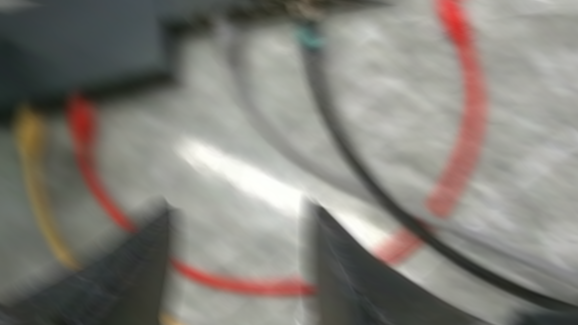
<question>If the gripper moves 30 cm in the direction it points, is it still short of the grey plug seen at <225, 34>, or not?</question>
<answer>no</answer>
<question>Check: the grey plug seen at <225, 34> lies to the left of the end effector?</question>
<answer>yes</answer>
